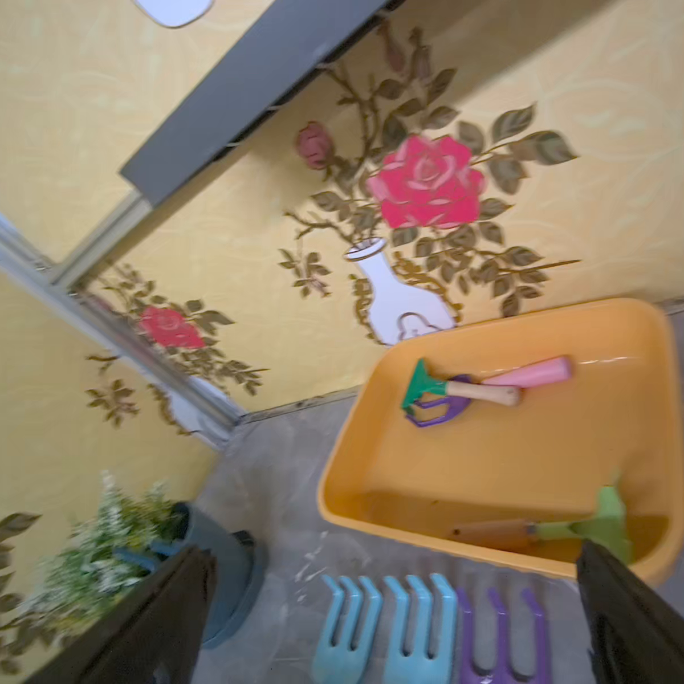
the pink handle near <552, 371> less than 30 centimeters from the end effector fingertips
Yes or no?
no

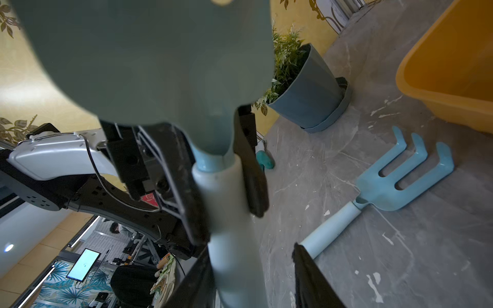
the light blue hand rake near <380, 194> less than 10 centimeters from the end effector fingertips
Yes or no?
no

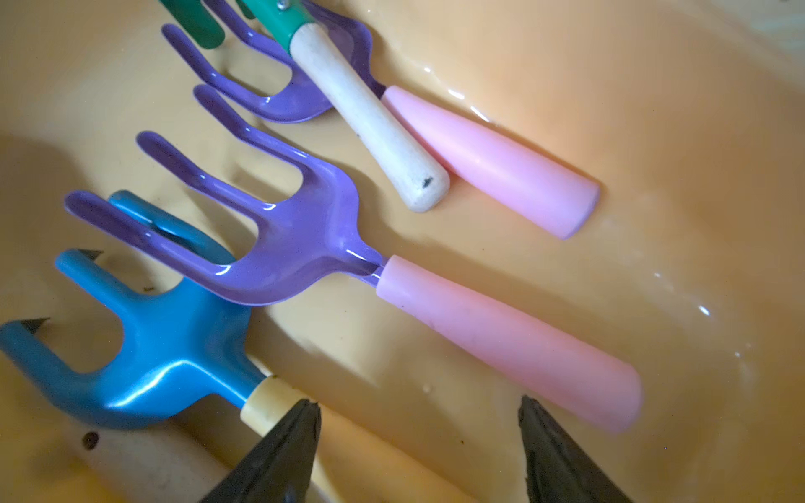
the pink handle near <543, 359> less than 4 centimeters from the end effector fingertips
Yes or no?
no

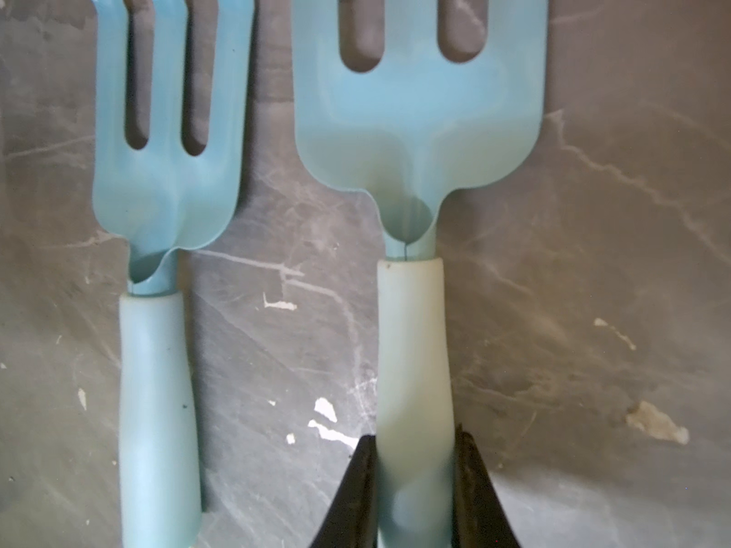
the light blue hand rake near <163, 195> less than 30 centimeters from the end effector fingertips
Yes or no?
yes

